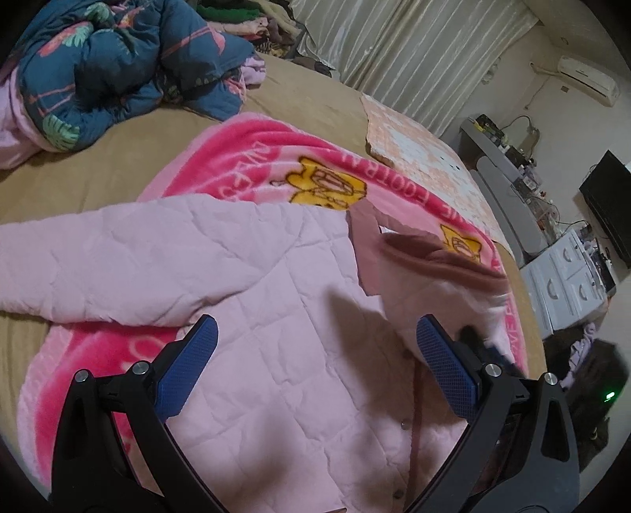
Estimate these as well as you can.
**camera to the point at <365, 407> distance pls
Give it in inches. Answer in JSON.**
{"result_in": 9.1}

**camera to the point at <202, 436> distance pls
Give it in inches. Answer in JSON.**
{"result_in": 5.9}

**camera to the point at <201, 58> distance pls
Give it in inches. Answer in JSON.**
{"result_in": 15.4}

